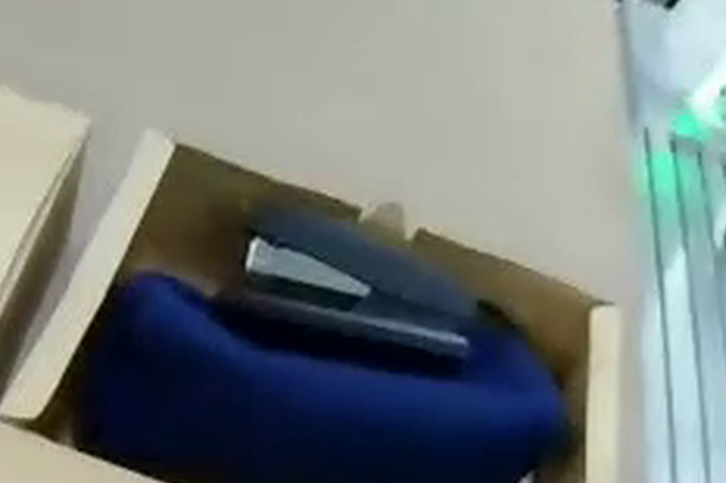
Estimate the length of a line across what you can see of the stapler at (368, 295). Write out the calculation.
Physical size ≈ 11.0 cm
Endpoints: (245, 267), (476, 320)
Size in the image = √((476 - 245)² + (320 - 267)²) = 237 px
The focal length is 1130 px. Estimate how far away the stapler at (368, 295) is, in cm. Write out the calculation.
Depth = focal length × physical size / size in the image = 1130 × 11.0 / 237 = 52.4 cm
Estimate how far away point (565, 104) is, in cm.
78.0
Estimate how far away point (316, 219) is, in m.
0.52
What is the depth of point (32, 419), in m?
0.41
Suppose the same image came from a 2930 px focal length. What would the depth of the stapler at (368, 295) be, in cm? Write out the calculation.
Depth = focal length × physical size / size in the image = 2930 × 11.0 / 237 = 136.0 cm
